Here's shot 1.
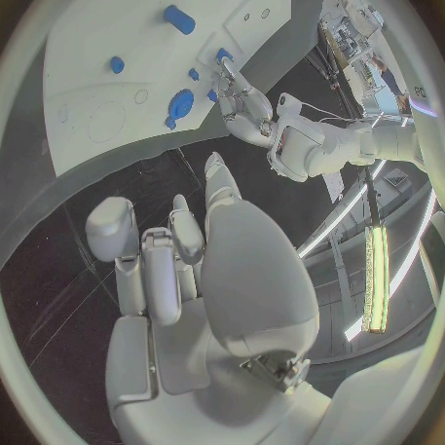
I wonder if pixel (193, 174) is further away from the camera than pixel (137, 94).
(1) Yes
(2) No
(1) Yes
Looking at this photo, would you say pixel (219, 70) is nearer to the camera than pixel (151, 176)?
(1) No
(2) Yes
(2) Yes
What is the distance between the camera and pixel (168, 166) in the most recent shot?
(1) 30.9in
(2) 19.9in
(1) 30.9in
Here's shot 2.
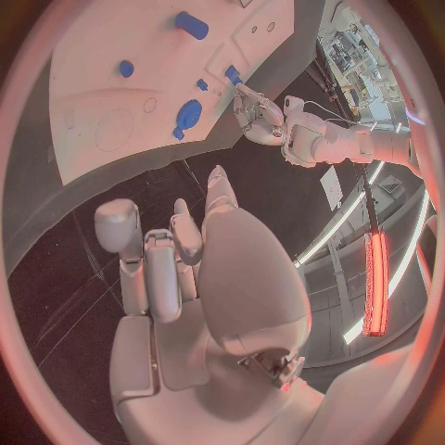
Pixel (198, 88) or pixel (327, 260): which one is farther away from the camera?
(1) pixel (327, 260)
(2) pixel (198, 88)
(1) pixel (327, 260)
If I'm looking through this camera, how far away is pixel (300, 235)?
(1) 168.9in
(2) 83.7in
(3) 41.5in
(3) 41.5in
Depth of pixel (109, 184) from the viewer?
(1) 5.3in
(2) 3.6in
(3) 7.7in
(3) 7.7in
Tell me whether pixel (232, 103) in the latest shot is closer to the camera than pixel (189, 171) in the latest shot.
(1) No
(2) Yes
(2) Yes
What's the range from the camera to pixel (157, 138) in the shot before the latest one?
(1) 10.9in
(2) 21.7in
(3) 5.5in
(1) 10.9in
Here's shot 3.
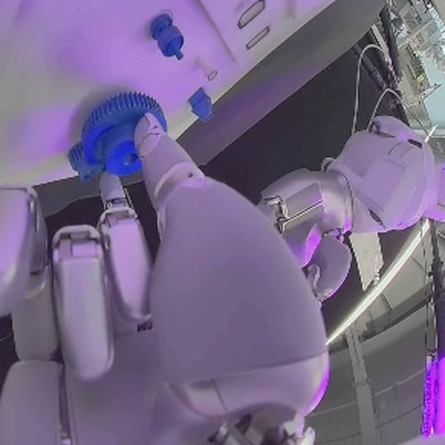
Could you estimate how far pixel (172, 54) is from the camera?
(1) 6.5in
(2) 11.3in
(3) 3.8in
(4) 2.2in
(3) 3.8in
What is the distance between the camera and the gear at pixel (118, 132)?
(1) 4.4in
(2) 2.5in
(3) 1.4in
(1) 4.4in
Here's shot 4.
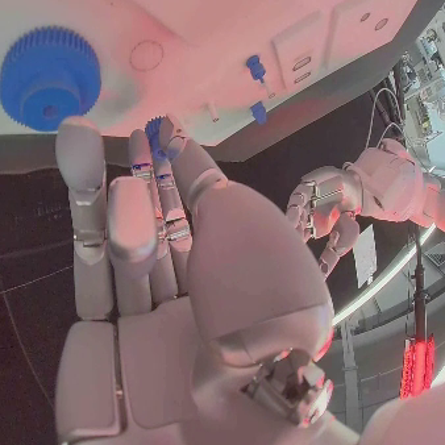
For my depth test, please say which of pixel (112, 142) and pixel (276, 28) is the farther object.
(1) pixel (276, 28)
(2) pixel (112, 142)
(2) pixel (112, 142)
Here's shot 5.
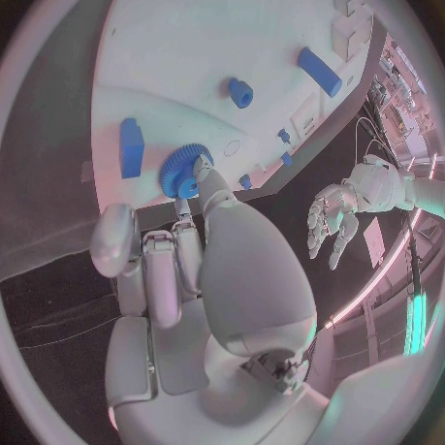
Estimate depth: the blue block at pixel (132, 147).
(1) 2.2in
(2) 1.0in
(1) 2.2in
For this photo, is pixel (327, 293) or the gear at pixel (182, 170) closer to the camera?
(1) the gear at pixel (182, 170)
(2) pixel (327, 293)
(1) the gear at pixel (182, 170)
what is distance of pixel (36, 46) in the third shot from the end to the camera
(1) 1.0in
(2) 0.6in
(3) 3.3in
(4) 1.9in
(4) 1.9in
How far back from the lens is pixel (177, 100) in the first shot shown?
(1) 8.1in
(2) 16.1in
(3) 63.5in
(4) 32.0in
(1) 8.1in
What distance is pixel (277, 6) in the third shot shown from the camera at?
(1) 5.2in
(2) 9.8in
(1) 5.2in
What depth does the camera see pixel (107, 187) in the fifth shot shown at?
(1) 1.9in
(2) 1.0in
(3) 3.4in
(3) 3.4in
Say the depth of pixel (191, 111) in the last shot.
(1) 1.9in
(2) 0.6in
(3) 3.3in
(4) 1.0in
(3) 3.3in
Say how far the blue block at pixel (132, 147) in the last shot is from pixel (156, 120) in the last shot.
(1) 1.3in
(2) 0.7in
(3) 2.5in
(1) 1.3in
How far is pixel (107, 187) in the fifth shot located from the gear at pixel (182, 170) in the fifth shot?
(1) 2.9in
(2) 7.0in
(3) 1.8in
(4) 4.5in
(1) 2.9in
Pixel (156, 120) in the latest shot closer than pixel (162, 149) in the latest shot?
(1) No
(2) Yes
(2) Yes
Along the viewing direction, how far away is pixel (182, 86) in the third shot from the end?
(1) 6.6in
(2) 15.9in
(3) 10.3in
(1) 6.6in
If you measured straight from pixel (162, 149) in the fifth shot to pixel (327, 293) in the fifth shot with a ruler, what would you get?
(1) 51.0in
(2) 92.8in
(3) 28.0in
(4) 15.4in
(1) 51.0in
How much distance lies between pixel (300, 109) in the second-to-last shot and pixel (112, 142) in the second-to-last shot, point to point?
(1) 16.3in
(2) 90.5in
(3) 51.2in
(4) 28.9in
(1) 16.3in
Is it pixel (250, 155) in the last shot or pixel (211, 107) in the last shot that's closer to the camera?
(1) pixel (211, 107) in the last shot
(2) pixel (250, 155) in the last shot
(1) pixel (211, 107) in the last shot
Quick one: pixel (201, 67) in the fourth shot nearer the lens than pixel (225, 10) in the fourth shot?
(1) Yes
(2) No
(2) No
